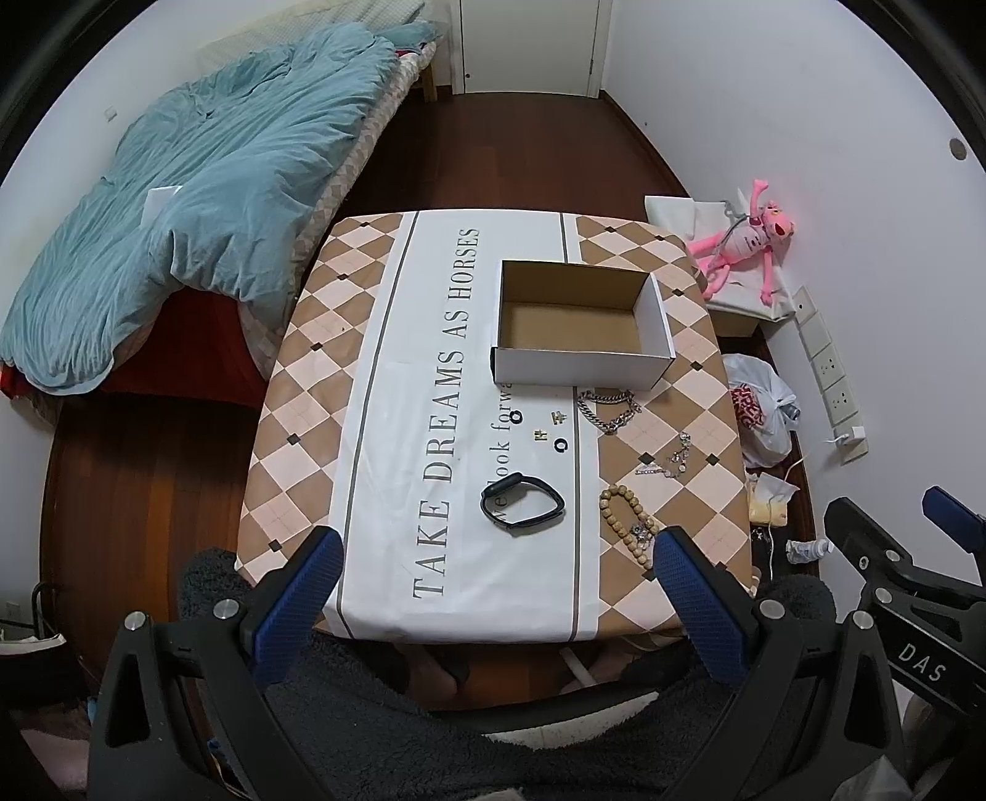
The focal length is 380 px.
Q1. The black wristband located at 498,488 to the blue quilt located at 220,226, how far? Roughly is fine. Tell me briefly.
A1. approx 50 centimetres

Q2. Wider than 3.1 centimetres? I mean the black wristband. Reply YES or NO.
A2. YES

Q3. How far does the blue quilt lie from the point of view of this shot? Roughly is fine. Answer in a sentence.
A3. I'd say 37 centimetres.

